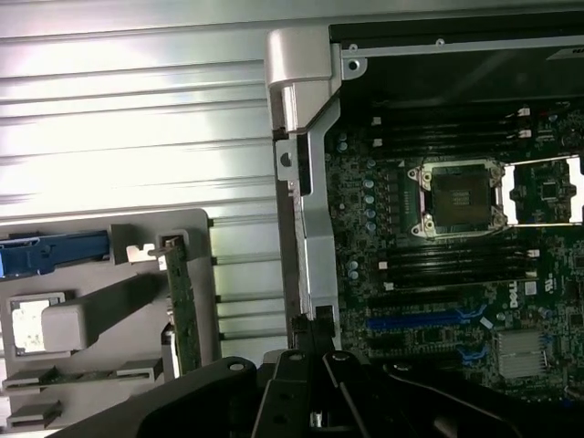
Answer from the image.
### Estimate how far point <424, 186> lies from the thin green-edged card at pixel <183, 315> in the physical scene. [millimeters]
255 millimetres

### For this image, determine the depth of point <547, 333>. [millimeters]
360 millimetres

### The thin green-edged card at pixel <183, 315>: more than 620 millimetres from the lens or not?
no

### does the camera sit more than 200 millimetres from point <506, 101>
yes

### What's the range from the camera to point <181, 331> in millimeters?
298 millimetres

### Camera distance of point <424, 186> in millimeters?
351 millimetres

### Compare the depth of point <78, 317> and point <136, 17>. Which is farther?
point <136, 17>

